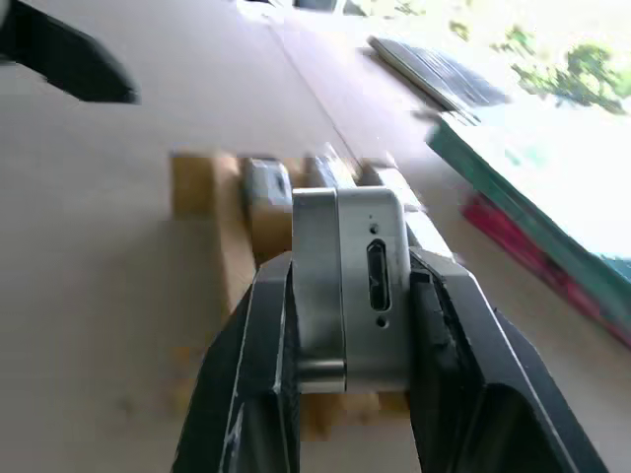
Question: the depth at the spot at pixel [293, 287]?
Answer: It's roughly 8.1 centimeters from the lens.

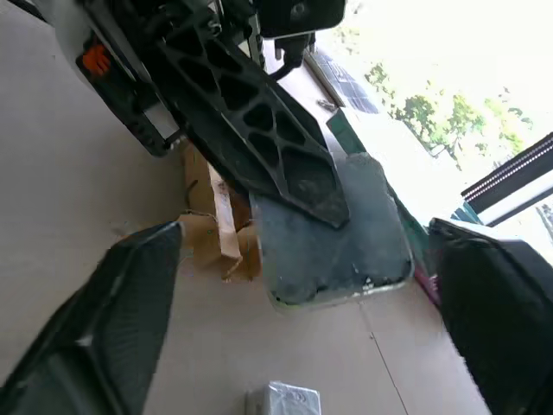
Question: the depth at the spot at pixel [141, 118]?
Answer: It's roughly 11.8 centimeters from the lens.

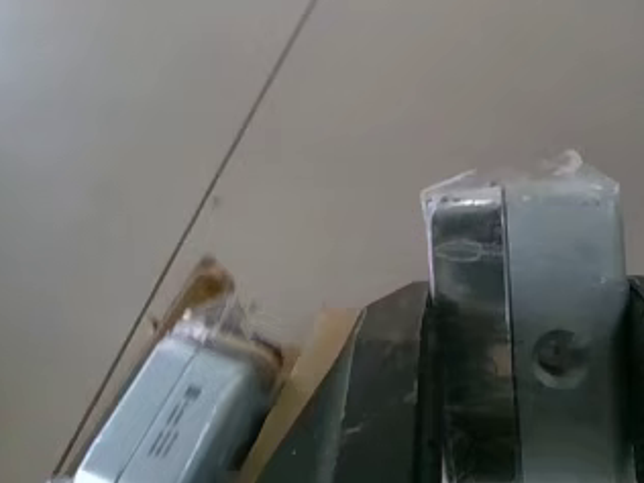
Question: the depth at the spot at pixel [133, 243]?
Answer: It's roughly 25.9 centimeters from the lens.

